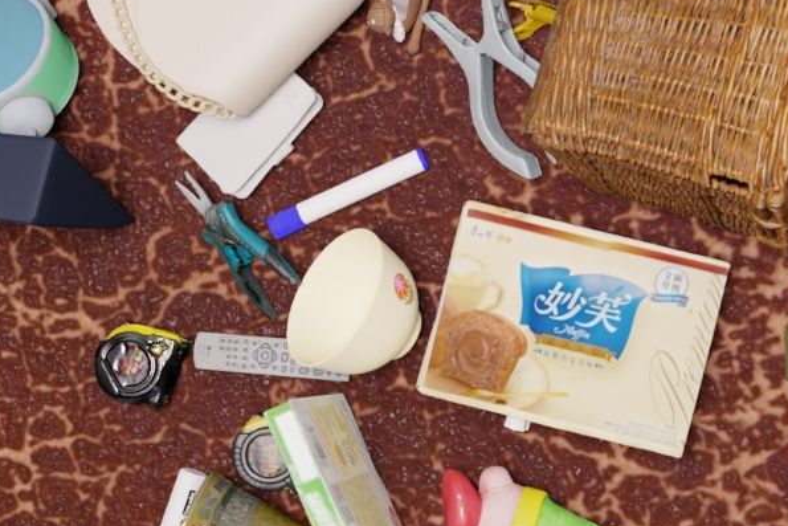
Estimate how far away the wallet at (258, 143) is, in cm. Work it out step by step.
Opposite edges: (299, 76), (206, 174)
True size across the view ≈ 11.5 cm
Size in the image = √((299 − 206)² + (174 − 76)²) = 135 px
Focal length ≈ 1220 px
Depth = focal length × true size ÷ size in the image = 1220 × 11.5 ÷ 135 = 103.9 cm
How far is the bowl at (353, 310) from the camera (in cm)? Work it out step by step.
Opposite edges: (353, 228), (353, 375)
True size across the view ≈ 11.7 cm
Size in the image = 375 − 228 = 147 px
Depth = focal length × true size ÷ size in the image = 1220 × 11.7 ÷ 147 = 97.1 cm
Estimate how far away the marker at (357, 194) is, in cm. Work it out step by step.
Opposite edges: (269, 231), (426, 156)
True size across the view ≈ 14.5 cm
Size in the image = √((426 − 269)² + (231 − 156)²) = 174 px
Depth = focal length × true size ÷ size in the image = 1220 × 14.5 ÷ 174 = 101.7 cm
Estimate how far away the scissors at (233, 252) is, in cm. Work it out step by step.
Opposite edges: (185, 171), (292, 285)
True size across the view ≈ 13.1 cm
Size in the image = √((292 − 185)² + (285 − 171)²) = 156 px
Depth = focal length × true size ÷ size in the image = 1220 × 13.1 ÷ 156 = 102.4 cm
